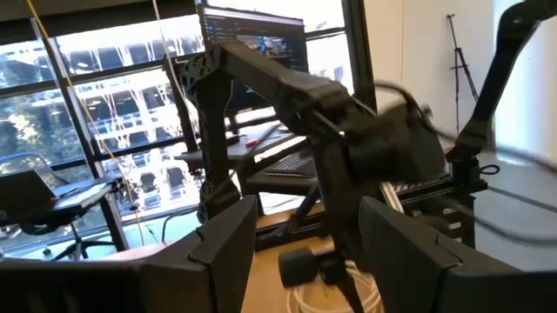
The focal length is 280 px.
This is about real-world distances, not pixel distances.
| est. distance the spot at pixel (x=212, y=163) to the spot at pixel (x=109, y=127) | 311cm |
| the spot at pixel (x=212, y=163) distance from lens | 54cm |
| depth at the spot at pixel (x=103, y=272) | 4cm |
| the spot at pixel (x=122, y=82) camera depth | 302cm |
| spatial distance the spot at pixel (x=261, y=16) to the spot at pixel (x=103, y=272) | 123cm |
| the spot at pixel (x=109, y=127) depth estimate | 308cm |
